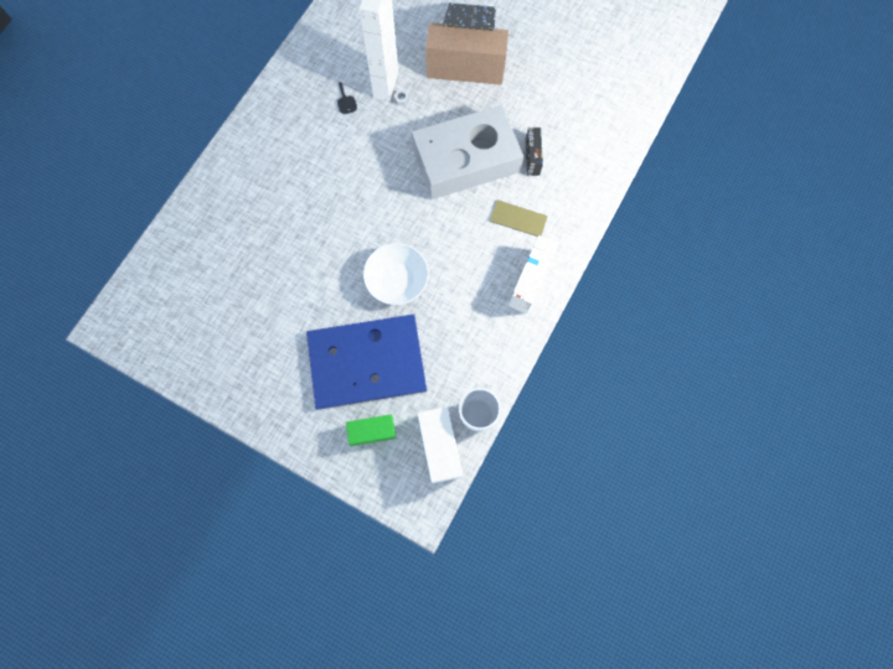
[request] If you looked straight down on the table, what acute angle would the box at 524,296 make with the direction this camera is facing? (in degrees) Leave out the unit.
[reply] 22
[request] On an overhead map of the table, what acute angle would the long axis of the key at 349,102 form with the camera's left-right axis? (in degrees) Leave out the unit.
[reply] 72
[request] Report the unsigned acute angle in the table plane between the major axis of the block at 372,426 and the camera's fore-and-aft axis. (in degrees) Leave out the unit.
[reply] 78
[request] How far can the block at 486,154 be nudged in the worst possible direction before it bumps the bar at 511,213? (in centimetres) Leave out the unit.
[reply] 3.0
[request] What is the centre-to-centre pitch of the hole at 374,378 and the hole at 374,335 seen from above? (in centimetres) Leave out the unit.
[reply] 5.7
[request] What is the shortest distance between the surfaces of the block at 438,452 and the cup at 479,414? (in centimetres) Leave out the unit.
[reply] 1.3
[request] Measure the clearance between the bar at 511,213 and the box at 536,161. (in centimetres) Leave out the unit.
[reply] 5.0
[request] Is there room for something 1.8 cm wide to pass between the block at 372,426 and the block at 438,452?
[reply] yes
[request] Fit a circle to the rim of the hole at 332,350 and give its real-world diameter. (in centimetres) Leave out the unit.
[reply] 1.2
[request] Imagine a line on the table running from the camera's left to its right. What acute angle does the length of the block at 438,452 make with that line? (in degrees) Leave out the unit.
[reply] 78
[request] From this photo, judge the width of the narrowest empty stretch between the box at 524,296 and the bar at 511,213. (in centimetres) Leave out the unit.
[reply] 2.0
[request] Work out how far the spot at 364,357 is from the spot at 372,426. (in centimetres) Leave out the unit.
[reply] 9.5
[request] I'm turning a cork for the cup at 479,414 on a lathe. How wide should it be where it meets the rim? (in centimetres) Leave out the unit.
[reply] 4.7
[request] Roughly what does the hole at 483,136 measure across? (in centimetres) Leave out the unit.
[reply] 4.0
